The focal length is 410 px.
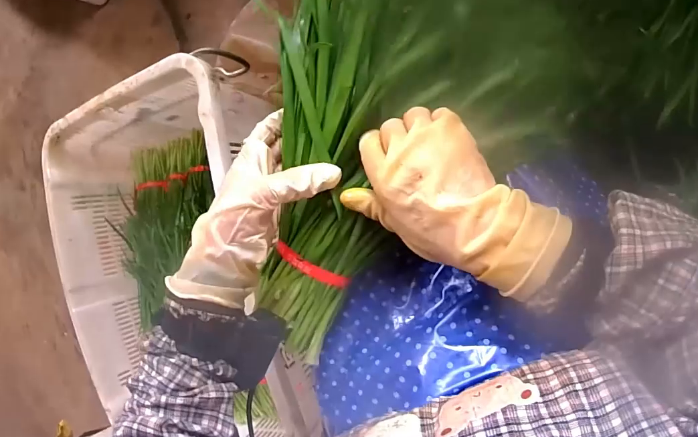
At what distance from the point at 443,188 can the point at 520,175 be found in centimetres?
14.2

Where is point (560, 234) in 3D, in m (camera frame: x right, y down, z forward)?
(0.136, 0.014, 0.242)

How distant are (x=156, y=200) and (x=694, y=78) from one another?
96.0 cm

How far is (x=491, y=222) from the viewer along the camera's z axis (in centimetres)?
25.2

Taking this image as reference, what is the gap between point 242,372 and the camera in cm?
33.1

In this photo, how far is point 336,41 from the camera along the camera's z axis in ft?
0.973

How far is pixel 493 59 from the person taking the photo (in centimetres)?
31.7

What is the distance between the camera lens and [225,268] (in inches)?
12.11

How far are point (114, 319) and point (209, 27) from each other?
0.679 meters

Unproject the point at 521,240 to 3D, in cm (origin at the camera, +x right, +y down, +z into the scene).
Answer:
(10.7, 1.6, 24.2)

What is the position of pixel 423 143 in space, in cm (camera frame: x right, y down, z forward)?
(5.0, -5.0, 27.0)

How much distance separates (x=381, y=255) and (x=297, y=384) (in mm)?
276

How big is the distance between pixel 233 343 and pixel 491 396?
0.669ft

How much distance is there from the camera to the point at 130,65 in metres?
0.950

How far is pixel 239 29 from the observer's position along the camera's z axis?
74.5cm

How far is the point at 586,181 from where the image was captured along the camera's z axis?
460 millimetres

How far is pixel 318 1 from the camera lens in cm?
29.2

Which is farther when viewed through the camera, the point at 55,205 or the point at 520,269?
the point at 55,205

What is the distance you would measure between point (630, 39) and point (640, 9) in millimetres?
45
